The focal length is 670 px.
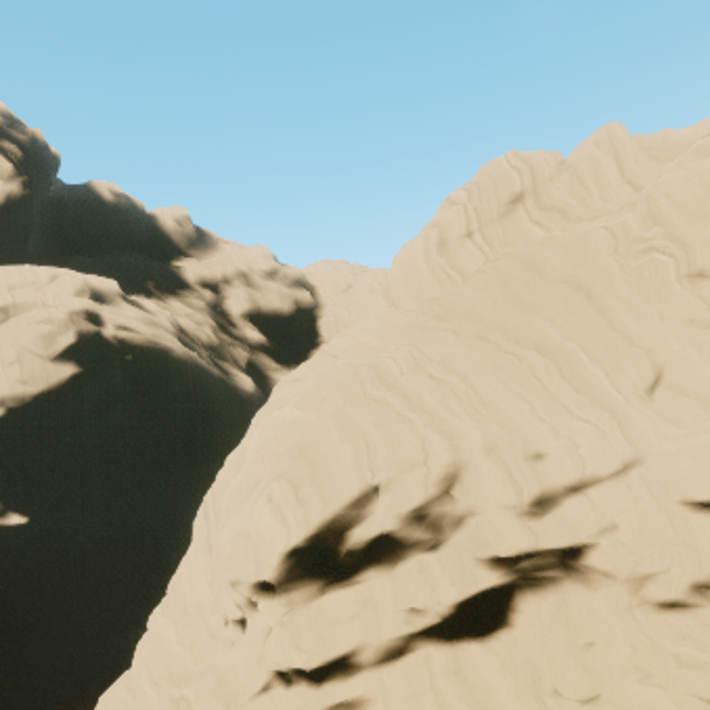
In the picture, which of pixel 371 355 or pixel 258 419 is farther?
pixel 258 419

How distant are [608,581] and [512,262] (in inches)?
641

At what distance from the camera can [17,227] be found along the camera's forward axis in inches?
3200

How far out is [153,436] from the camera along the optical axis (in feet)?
221

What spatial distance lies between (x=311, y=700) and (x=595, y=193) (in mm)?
27808

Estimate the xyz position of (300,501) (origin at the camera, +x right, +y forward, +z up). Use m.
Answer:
(-2.14, 25.61, -5.85)

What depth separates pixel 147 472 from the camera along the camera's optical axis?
6441cm

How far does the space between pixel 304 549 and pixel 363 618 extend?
11.6ft

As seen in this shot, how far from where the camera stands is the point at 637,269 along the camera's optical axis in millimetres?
30163

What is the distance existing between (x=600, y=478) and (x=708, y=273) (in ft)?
35.5

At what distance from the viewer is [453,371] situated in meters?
27.7

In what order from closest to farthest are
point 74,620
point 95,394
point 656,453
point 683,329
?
point 656,453, point 683,329, point 74,620, point 95,394

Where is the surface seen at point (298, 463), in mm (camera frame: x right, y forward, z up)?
(-2264, 26347, -4480)

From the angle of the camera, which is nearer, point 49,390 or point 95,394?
point 49,390

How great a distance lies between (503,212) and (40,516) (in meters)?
44.6

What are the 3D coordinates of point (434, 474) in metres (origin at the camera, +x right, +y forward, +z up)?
(2.93, 24.36, -4.52)

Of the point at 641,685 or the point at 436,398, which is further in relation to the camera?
the point at 436,398

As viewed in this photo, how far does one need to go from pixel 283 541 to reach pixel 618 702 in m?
13.1

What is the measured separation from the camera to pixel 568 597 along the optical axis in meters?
22.9

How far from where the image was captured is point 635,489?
77.0 ft

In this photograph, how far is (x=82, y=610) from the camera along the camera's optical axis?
5683 centimetres

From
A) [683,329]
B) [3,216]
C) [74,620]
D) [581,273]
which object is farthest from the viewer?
[3,216]

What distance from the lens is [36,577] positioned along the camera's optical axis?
182ft
